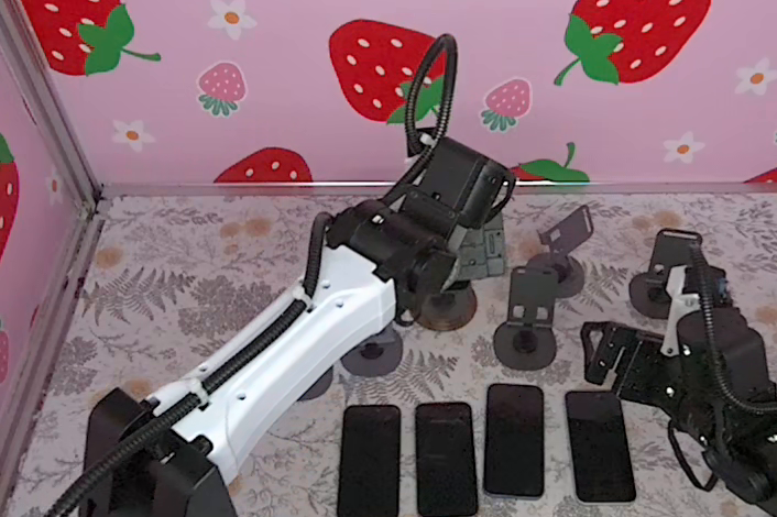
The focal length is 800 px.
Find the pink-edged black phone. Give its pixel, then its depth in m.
(445, 454), 0.952 m
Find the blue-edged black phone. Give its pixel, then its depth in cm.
(514, 410), 100.1 cm
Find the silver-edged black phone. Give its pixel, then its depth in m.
(602, 466), 0.937 m
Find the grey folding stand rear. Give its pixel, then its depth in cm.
(564, 234), 108.0 cm
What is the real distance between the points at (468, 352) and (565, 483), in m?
0.211
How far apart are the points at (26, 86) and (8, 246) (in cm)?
21.8
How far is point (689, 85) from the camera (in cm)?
113.0
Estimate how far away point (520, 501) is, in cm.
92.2
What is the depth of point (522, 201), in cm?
122.5
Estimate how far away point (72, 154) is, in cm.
119.1
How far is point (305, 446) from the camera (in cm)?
96.9
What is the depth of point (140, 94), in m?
1.130
